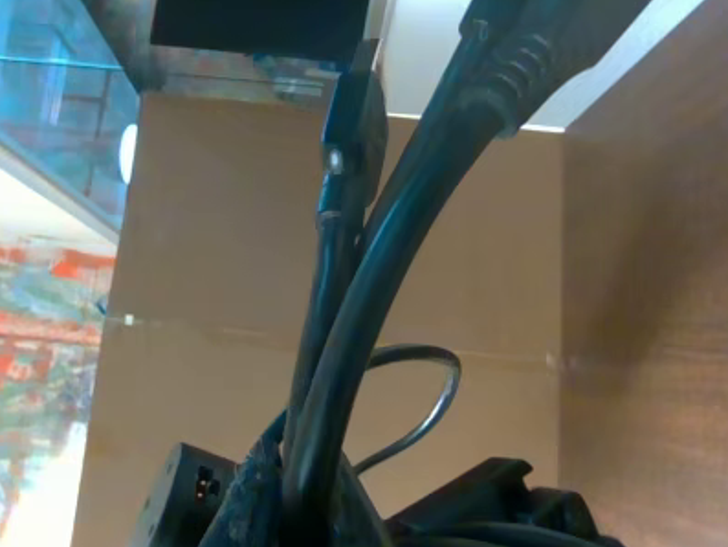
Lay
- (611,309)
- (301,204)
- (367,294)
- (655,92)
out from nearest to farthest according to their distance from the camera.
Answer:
(367,294) < (655,92) < (611,309) < (301,204)

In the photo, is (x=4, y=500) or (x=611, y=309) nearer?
(x=611, y=309)

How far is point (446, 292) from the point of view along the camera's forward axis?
3.477ft

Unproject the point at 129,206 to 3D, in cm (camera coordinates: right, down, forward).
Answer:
(-41.9, -12.0, 102.6)

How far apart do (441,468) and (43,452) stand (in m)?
1.832

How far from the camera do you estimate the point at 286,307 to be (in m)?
1.011

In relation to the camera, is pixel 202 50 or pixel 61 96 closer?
pixel 202 50

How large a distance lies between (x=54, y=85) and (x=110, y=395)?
4.092 ft

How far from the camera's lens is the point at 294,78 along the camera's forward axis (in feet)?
3.618

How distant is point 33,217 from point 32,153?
1.427 feet

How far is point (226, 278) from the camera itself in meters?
1.014

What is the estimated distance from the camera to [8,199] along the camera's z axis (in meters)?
1.862

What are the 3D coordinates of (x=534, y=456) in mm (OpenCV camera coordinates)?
(280, 303, 1023)

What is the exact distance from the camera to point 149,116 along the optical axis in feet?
3.462

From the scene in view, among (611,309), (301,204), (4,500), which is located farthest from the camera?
(4,500)

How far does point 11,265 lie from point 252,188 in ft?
5.725

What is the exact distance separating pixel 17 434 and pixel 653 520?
2242 mm

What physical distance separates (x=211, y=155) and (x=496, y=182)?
516 millimetres

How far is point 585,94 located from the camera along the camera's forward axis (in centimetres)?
99.0

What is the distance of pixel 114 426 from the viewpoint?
37.98 inches

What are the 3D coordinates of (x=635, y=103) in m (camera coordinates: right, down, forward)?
(0.381, -0.241, 0.874)

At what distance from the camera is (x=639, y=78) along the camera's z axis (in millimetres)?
874

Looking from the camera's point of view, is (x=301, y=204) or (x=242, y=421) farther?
(x=301, y=204)
